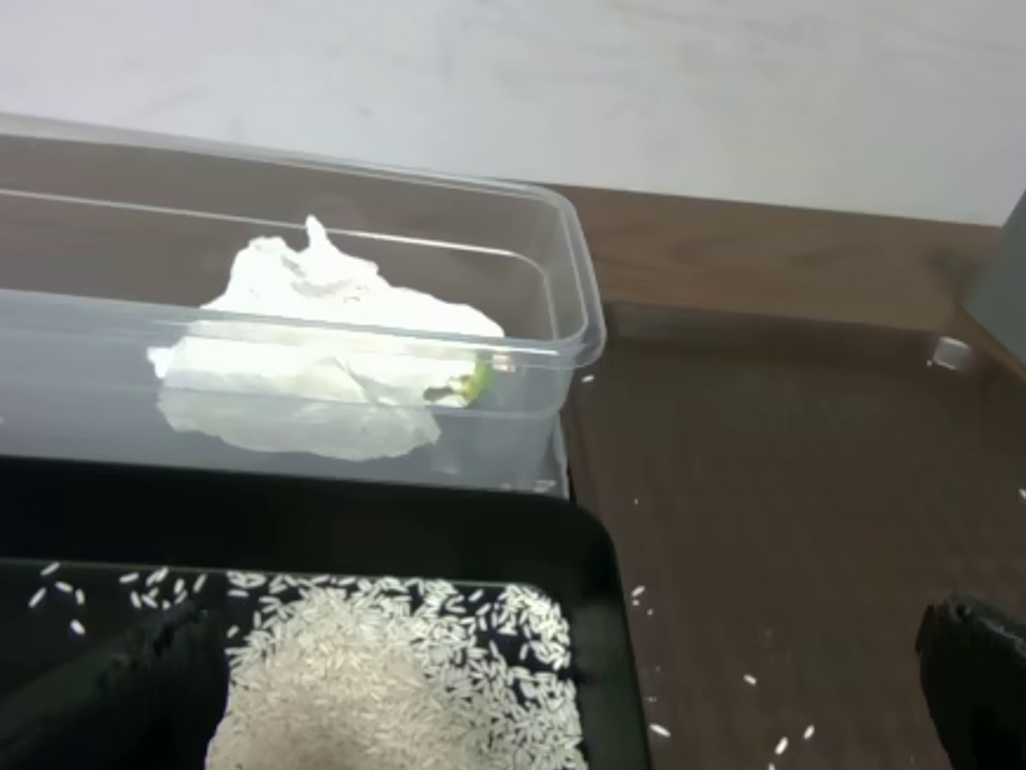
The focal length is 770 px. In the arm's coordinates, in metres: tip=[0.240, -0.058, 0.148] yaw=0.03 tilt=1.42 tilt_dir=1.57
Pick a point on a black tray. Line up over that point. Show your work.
Black tray: pixel (5, 514)
Where the gripper would land: below the image
Offset right in the image ~ -0.162 m
Offset up in the image ~ 0.119 m
Image right, in the arm's axes = (cos(yaw), sin(yaw)) = (cos(0.03), sin(0.03)) = (1.000, 0.030)
Image up, in the arm's axes = (-sin(yaw), cos(yaw)) = (-0.030, 1.000)
Move = offset right * image right + offset up * image up = -0.162 * (1.000, 0.030) + 0.119 * (-0.030, 1.000) = (-0.166, 0.114) m
Goal = tip + move = (0.240, -0.058) + (-0.166, 0.114) = (0.074, 0.056) m
Length of the move = sqrt((-0.166)**2 + 0.114**2) = 0.201 m
Lined up to begin with (within 0.02 m)? 0.201 >= 0.02, so no
